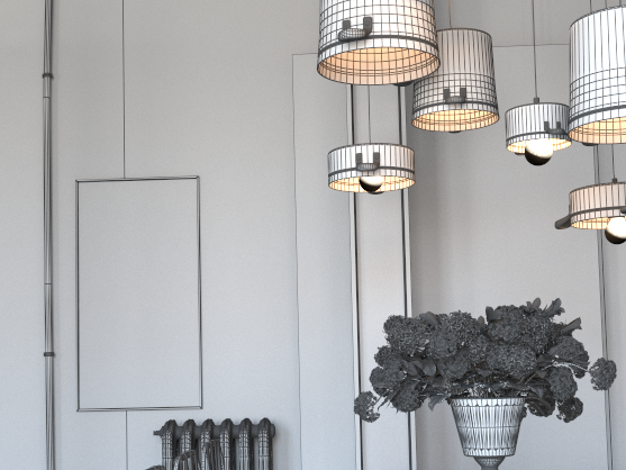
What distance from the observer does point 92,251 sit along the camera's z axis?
5.75 m

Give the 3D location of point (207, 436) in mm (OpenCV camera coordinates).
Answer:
(-563, 1074, 5253)

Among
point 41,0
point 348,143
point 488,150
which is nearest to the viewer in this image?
point 348,143

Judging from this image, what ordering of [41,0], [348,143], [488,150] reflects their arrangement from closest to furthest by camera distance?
[348,143] < [488,150] < [41,0]

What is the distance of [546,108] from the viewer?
121 inches

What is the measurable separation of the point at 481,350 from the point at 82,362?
10.8 feet

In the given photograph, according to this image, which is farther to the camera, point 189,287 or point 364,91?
point 189,287

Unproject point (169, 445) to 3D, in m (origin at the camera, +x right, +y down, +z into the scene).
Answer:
(-0.77, 1.12, 5.25)

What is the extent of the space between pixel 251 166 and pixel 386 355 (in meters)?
2.73

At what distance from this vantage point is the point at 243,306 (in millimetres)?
5674

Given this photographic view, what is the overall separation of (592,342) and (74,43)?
3426mm

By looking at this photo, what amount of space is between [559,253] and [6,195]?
3.17 metres

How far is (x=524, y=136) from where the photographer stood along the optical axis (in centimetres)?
308

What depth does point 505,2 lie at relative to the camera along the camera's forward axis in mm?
5841

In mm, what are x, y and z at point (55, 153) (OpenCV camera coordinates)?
(-1499, -472, 5852)

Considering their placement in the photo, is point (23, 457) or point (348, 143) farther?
point (23, 457)

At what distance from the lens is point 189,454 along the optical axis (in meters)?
3.00

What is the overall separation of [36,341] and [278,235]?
152 cm

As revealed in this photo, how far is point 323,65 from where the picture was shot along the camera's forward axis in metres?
3.47

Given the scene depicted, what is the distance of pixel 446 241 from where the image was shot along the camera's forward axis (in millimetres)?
5498

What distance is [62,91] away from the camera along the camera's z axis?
5.90m

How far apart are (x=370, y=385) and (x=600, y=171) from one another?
74.2 inches

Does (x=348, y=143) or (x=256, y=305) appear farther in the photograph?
(x=256, y=305)
